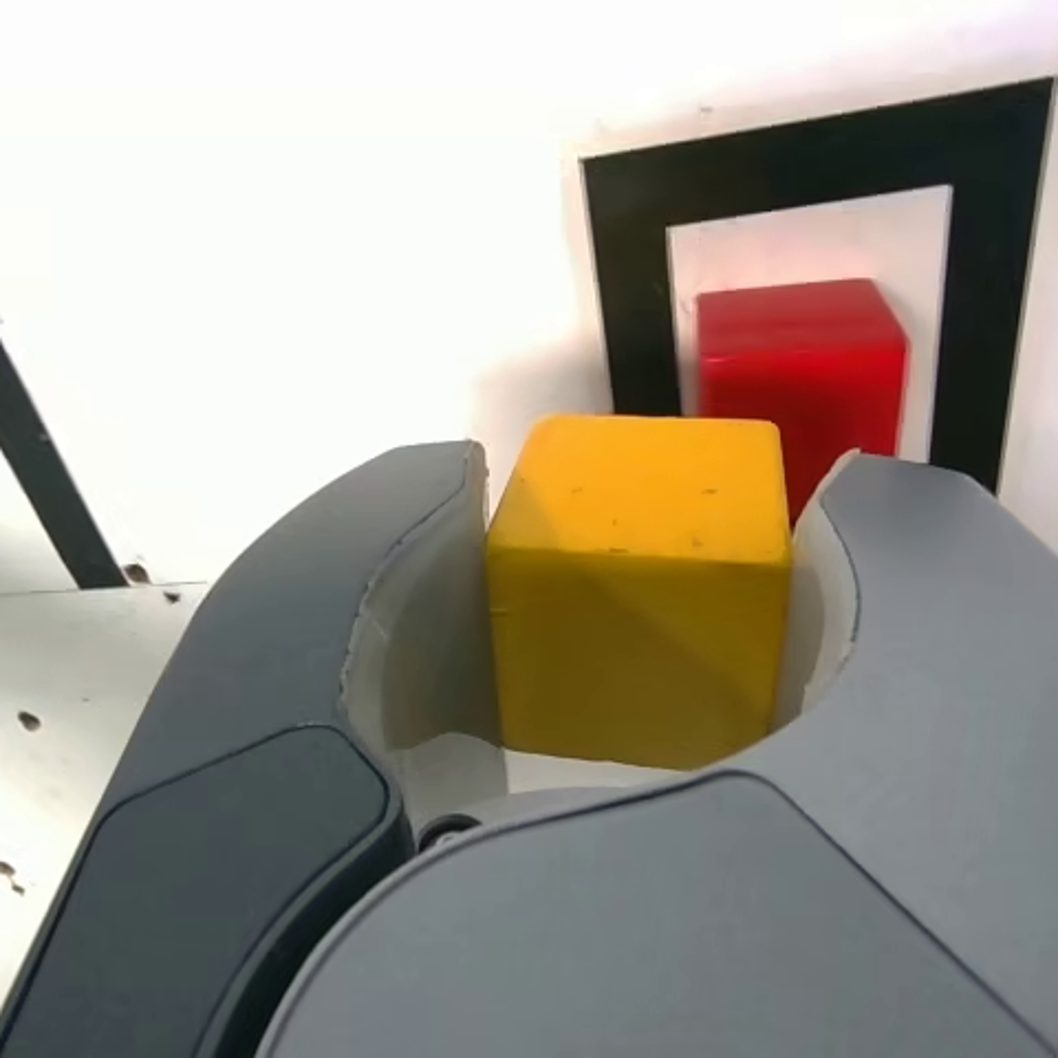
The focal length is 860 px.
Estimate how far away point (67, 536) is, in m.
0.28
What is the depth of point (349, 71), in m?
0.19
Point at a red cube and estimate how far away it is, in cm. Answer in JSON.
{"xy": [805, 358], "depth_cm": 17.2}
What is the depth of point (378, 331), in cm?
22.7
